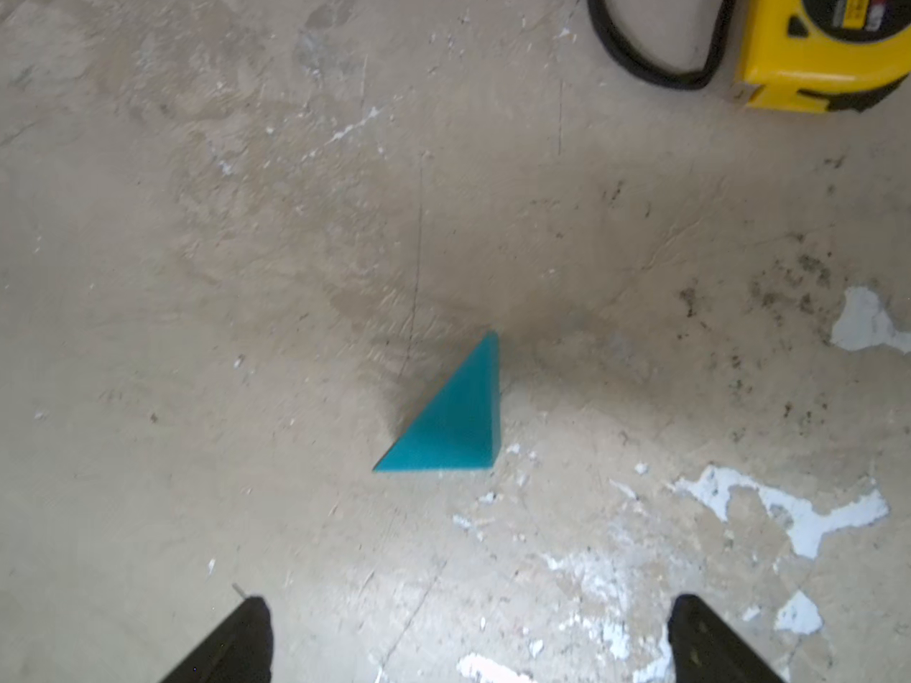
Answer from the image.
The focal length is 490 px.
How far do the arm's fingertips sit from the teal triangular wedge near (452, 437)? 6 centimetres
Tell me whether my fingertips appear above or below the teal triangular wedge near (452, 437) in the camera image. below
